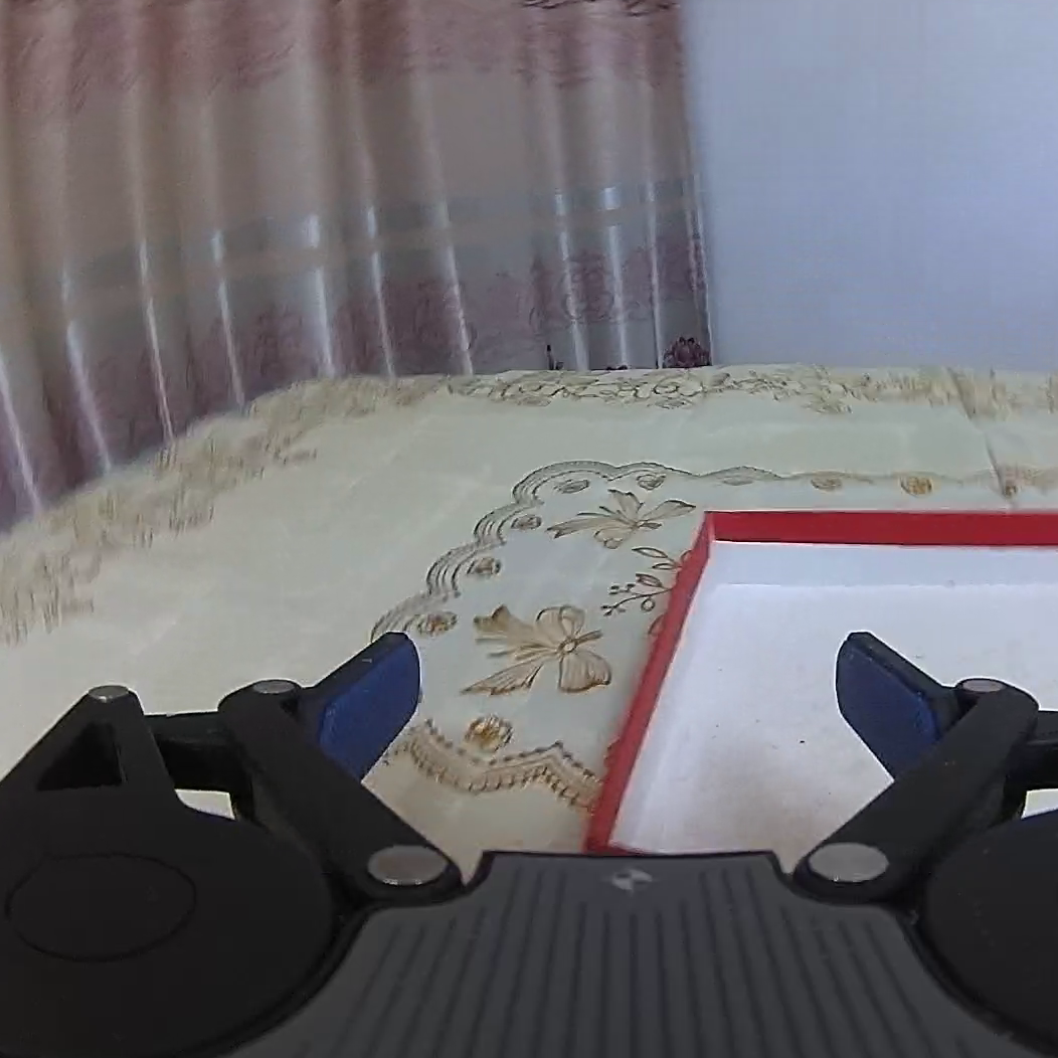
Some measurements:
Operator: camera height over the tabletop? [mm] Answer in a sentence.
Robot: The camera is at 180 millimetres.
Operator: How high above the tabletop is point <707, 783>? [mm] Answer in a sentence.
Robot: It's 0 millimetres up.
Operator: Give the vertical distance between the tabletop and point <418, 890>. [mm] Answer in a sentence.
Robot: Its height is 127 millimetres.
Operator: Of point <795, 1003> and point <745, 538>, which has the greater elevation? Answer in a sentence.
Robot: It's point <795, 1003>.
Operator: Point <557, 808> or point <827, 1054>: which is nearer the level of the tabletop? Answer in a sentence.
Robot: It's point <557, 808>.
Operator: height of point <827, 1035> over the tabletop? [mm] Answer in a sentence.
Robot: Its height is 129 millimetres.
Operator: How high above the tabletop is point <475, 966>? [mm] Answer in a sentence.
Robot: It's 129 millimetres up.
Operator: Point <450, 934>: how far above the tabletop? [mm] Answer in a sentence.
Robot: It's 128 millimetres up.
